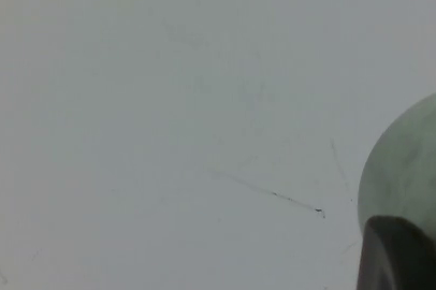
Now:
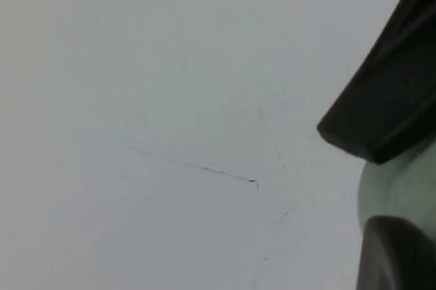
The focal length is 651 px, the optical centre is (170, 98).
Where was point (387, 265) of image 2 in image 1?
on the gripper
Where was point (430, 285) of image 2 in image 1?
on the gripper
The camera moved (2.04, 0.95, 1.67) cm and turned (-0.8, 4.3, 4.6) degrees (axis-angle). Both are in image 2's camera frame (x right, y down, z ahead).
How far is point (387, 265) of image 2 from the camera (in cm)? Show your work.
Same point in image 1: it moves with the camera, so can't triangulate
Estimated depth ≈ 9.8 cm
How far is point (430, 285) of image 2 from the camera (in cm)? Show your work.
Same point in image 1: it moves with the camera, so can't triangulate
Estimated depth ≈ 8.7 cm
